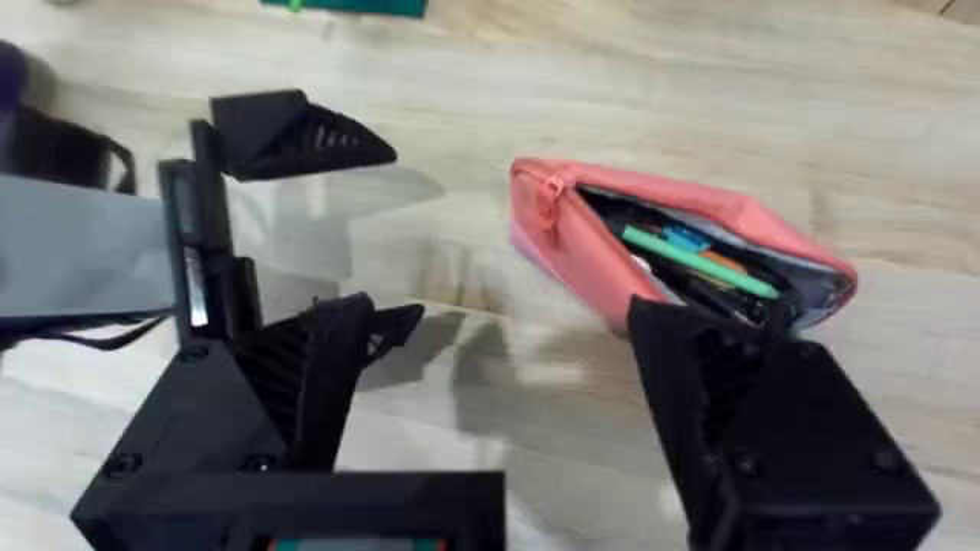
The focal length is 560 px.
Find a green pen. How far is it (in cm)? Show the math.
Position in the image: (634, 236)
Opposite edges: (622, 230), (778, 296)
Size in pixels = sqrt((778 - 622)**2 + (296 - 230)**2) = 169 px
True size ~ 11.2 cm
Distance from the camera = focal length * true size / size in pixels = 560 * 11.2 / 169 = 37.1 cm
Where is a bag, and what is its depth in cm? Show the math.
Position in the image: (665, 239)
Opposite edges: (512, 230), (854, 289)
Size in pixels = sqrt((854 - 512)**2 + (289 - 230)**2) = 347 px
True size ~ 22.2 cm
Distance from the camera = focal length * true size / size in pixels = 560 * 22.2 / 347 = 35.8 cm
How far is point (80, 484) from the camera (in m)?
0.46
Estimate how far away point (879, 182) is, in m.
0.41
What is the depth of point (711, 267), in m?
0.38
